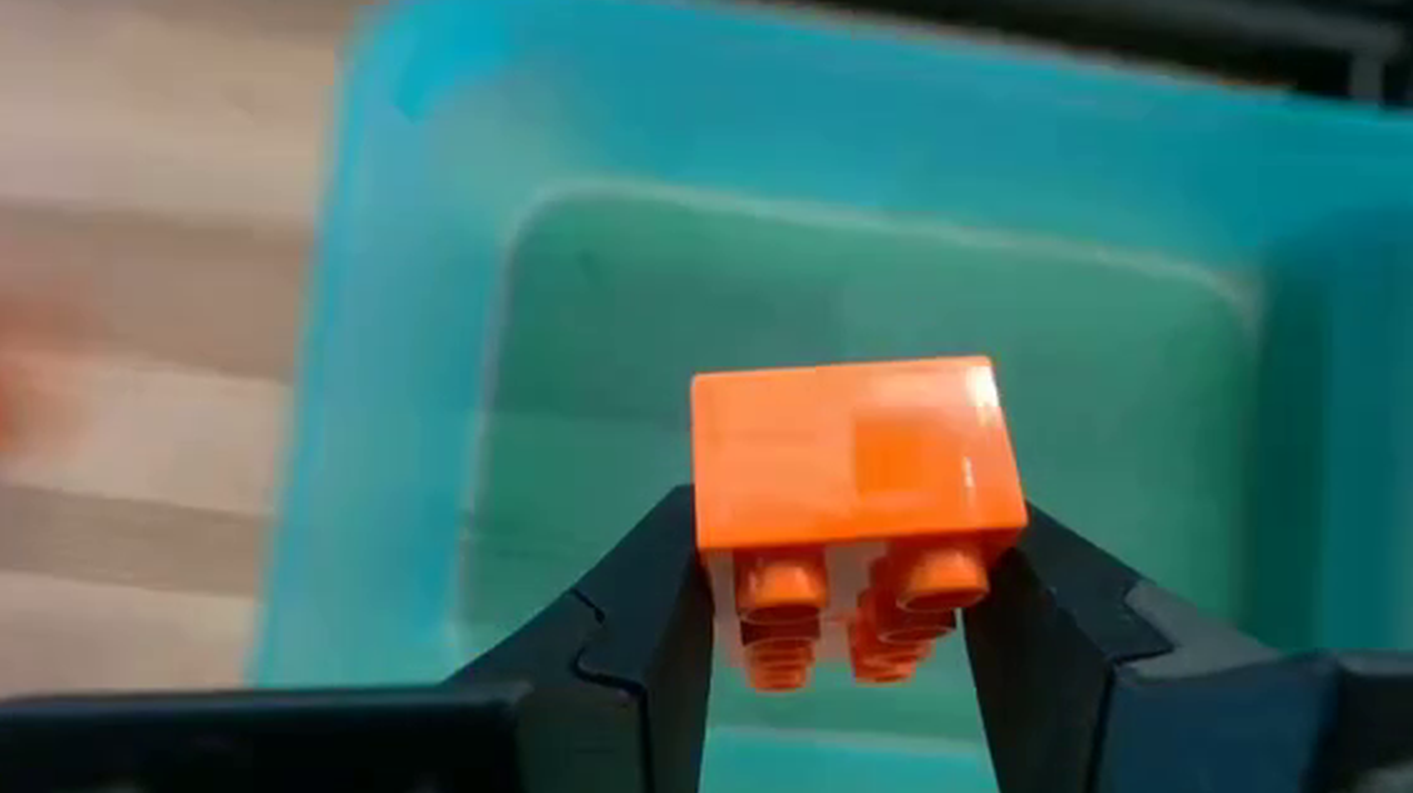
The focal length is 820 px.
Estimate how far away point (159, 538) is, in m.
0.163
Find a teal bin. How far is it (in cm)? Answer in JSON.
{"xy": [671, 186], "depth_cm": 17.7}
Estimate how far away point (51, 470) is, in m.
0.162
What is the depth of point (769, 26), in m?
0.114
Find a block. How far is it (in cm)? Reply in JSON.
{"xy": [862, 500], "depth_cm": 7.8}
